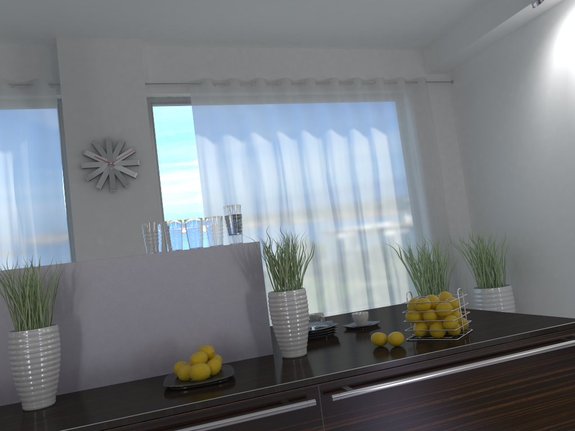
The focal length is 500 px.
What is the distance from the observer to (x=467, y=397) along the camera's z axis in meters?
1.66

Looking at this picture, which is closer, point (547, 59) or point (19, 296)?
point (19, 296)

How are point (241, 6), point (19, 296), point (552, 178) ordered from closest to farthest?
point (19, 296) → point (241, 6) → point (552, 178)

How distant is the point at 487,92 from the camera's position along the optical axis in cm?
548

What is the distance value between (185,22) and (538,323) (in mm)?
3989

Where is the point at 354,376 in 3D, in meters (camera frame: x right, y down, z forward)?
(0.21, 0.50, 1.55)

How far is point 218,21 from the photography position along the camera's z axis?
4.68 metres

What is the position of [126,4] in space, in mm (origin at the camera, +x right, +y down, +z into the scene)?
(-1358, -1779, 4190)

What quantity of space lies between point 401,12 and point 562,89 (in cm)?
169

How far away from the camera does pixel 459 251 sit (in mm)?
5289

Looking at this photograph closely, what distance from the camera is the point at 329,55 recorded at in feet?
18.5

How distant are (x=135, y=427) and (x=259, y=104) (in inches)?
166

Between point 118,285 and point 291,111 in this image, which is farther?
point 291,111

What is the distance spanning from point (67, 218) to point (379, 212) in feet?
10.5

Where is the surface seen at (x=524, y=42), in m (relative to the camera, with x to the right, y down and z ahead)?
(2.35, -1.72, 4.95)

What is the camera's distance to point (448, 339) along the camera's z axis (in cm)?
179

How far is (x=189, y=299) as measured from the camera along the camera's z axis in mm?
1881

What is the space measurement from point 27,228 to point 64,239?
32cm

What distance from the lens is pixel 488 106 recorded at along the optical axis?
5.49m

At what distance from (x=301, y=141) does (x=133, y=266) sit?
146 inches

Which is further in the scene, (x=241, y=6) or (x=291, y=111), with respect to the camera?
(x=291, y=111)

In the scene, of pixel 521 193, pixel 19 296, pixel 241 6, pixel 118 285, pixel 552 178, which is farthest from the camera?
pixel 521 193

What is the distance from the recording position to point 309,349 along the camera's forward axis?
1.95m
